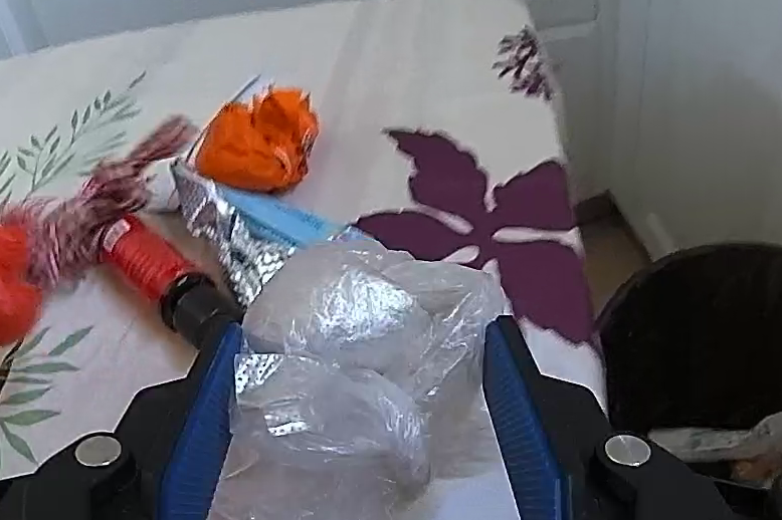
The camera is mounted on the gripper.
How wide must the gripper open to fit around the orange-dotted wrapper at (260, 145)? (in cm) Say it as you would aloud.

Four centimetres.

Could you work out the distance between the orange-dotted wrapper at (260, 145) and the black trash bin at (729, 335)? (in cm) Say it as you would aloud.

Forty-one centimetres.

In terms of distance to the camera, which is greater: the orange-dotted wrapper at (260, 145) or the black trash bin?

The black trash bin.

